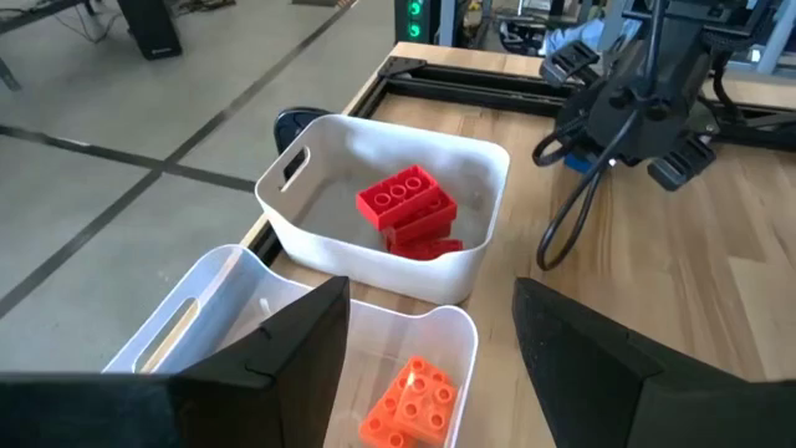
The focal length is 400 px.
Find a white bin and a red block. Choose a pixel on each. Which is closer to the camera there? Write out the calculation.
White bin: at (357, 149), depth ≈ 42.6 cm
Red block: at (402, 194), depth ≈ 34.2 cm
Compare the depths: 34.2 < 42.6
Answer: red block
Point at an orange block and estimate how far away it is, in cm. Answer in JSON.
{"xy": [427, 400], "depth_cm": 25.6}
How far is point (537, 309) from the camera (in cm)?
9.1
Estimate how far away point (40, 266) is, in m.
1.497
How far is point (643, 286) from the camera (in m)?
0.353
